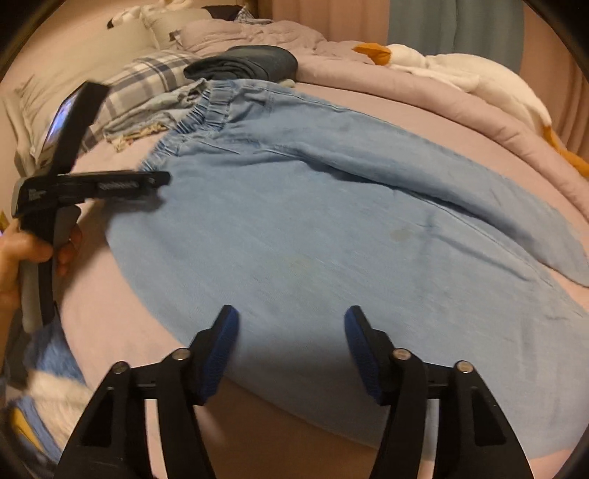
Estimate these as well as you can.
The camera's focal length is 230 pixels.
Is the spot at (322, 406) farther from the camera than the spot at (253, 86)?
No
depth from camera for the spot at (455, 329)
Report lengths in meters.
0.102
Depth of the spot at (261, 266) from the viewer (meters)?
0.132
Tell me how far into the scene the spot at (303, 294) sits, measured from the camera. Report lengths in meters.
0.121
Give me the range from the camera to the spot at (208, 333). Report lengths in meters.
0.084
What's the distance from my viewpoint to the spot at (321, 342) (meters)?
0.105
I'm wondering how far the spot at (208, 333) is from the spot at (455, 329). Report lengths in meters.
0.130
